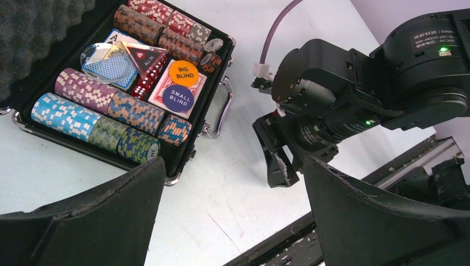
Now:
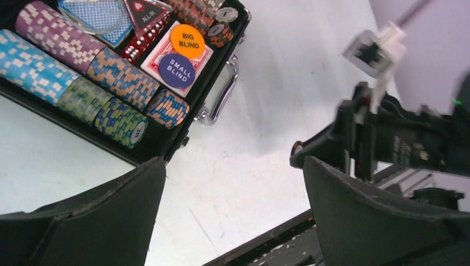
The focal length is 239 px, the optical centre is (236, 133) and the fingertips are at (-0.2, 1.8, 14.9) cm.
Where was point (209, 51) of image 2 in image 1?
[203, 77]
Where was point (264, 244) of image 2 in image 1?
[286, 240]
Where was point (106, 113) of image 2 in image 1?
[125, 140]
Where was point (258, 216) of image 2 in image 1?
[274, 214]
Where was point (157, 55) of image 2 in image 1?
[160, 89]
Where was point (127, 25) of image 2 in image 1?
[133, 71]
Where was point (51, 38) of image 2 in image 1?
[79, 92]
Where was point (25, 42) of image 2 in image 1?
[62, 99]
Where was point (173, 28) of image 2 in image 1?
[170, 65]
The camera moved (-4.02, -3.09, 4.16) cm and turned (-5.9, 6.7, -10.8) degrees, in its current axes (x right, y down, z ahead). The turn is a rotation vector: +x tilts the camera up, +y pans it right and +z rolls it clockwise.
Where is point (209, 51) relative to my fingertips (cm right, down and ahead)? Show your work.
Match in image 1: (203, 77)
Lens distortion: small
Without the rotation = (203, 77) rotated by (5.9, -6.7, 10.8) degrees = (187, 41)
Parallax in x = 187 - 209 = -22 px
Pixels from centre = 187 - 236 = -49 px
Depth = (focal length * move right - pixels from centre * move ahead) / parallax = (239 * (-4.02) - (-49) * 4.16) / (-22) = (-960.78 - (-203.84)) / (-22) = -756.94 / (-22) = 34.4 cm
Right of the camera: about -3.9 cm
Down from the camera: about -12.0 cm
From the fingertips = (right, down, depth) - fingertips = (-3.9, -12.0, 34.4) - (-0.2, 1.8, 14.9) = (-3.7, -13.8, 19.5) cm
If I closed now, would that point be between the fingertips? no
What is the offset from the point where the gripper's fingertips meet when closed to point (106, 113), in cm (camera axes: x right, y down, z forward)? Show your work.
Match in image 1: (125, 140)
Lens distortion: small
Without the rotation = (125, 140) rotated by (5.9, -6.7, 10.8) degrees = (91, 90)
Parallax in y = 90 - 113 = -23 px
Pixels from centre = 90 - 133 = -43 px
Depth = (focal length * move down - pixels from centre * move ahead) / parallax = (239 * (-3.09) - (-43) * 4.16) / (-23) = (-738.51 - (-178.88)) / (-23) = -559.63 / (-23) = 24.3 cm
Right of the camera = (x - centre x) * depth / focal length = (106 - 236) * 24.3 / 239 = -13.2 cm
Down from the camera = (y - centre y) * depth / focal length = (113 - 133) * 24.3 / 239 = -2.0 cm
From the fingertips = (right, down, depth) - fingertips = (-13.2, -2.0, 24.3) - (-0.2, 1.8, 14.9) = (-13.0, -3.8, 9.4) cm
If I closed now, would that point be between the fingertips? no
